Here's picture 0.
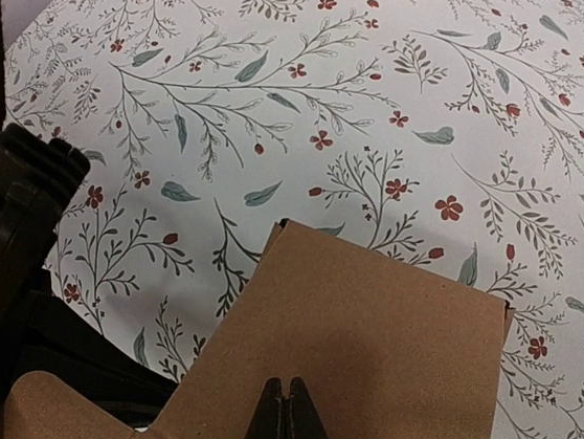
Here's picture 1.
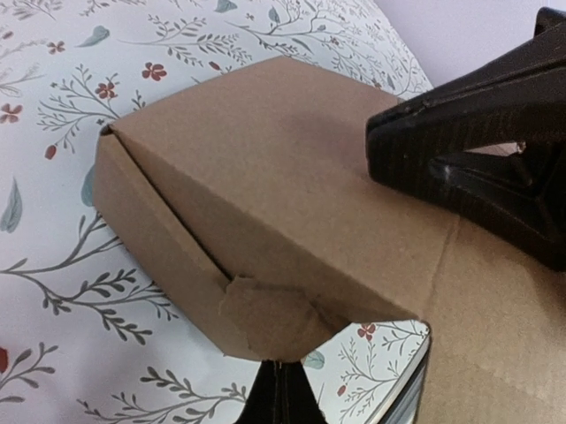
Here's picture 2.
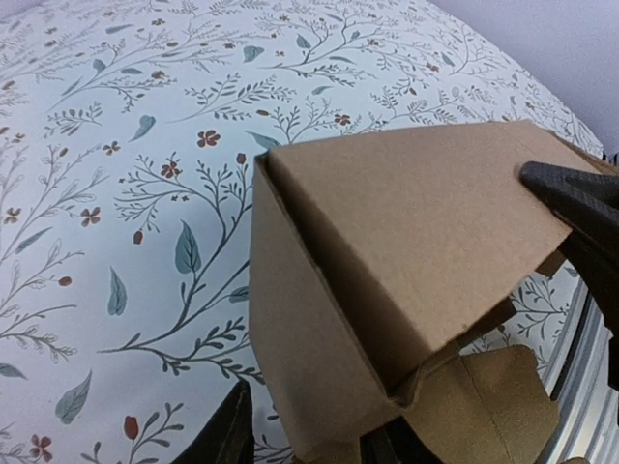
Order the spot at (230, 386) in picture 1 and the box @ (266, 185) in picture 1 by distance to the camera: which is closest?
the box @ (266, 185) in picture 1
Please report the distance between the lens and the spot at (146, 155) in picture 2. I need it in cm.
19.7 cm
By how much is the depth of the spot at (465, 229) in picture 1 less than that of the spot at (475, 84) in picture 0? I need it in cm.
15.1 cm
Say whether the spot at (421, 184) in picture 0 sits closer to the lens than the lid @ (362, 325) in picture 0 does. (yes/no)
no
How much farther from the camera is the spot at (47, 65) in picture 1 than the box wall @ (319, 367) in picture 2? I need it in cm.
4.7 cm
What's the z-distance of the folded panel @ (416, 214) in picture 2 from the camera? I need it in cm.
7.2 cm
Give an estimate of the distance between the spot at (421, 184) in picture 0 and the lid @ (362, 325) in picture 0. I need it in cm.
12.2 cm
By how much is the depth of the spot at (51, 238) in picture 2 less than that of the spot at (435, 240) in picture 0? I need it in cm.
4.7 cm
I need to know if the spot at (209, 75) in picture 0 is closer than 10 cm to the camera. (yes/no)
no
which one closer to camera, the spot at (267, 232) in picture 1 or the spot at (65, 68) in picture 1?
the spot at (267, 232) in picture 1
